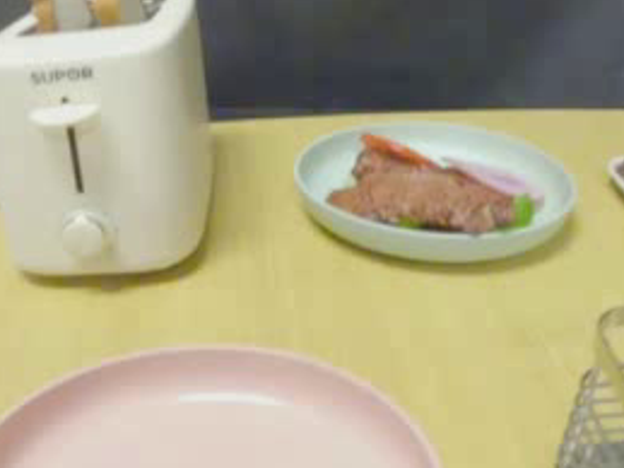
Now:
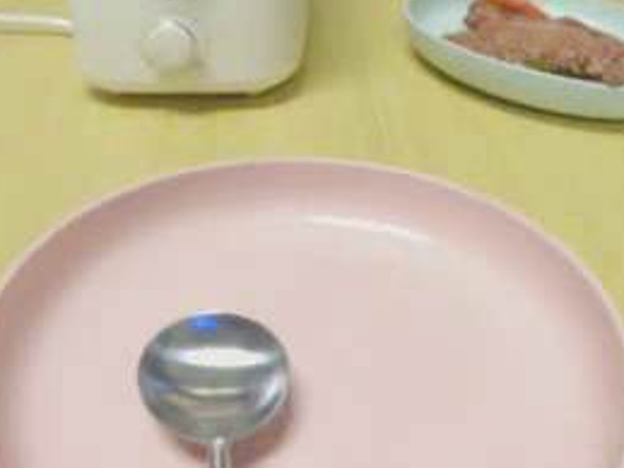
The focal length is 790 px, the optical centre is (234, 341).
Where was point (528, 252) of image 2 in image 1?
[376, 413]
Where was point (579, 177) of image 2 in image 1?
[442, 323]
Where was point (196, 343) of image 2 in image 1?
out of view
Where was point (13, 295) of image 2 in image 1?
out of view
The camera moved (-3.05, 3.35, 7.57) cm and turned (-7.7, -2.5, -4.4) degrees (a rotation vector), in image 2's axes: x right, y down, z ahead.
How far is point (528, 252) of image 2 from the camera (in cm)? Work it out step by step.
Match in image 1: (376, 413)
Lens distortion: too large to triangulate
Depth ≈ 27.5 cm
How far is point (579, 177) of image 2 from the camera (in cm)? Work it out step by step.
Match in image 1: (442, 323)
Lens distortion: too large to triangulate
Depth ≈ 36.3 cm
